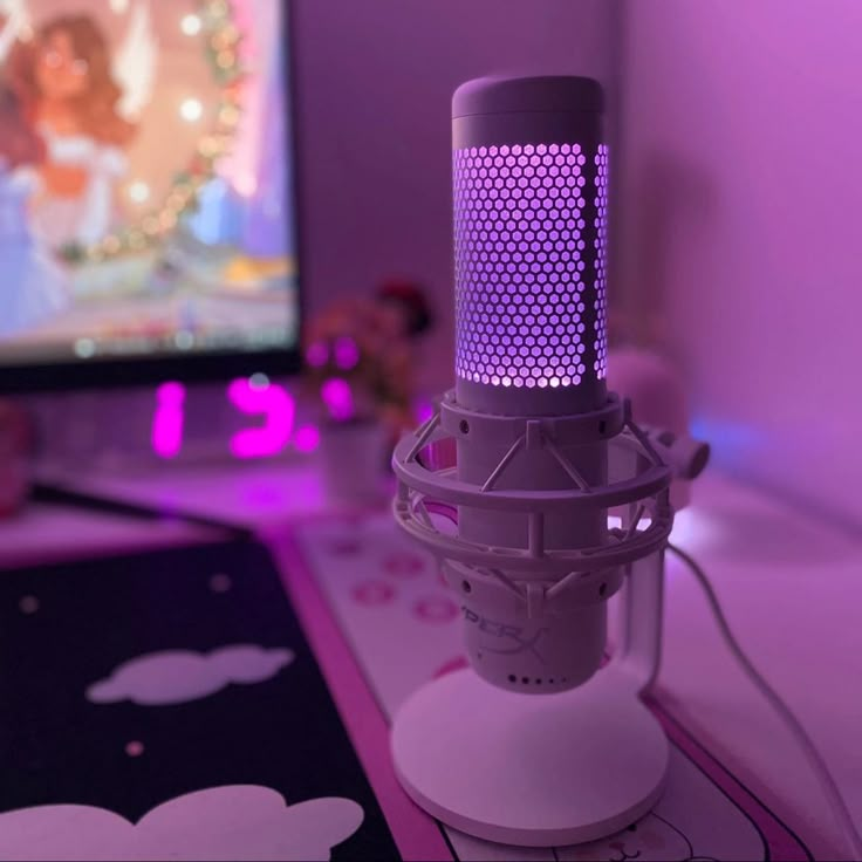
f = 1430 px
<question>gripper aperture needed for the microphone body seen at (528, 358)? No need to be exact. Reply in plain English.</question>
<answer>Around 5cm across.</answer>
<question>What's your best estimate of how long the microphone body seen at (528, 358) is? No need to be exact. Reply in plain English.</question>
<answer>21cm or so.</answer>
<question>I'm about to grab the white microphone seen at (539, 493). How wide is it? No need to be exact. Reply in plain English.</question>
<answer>It's about 11cm across.</answer>
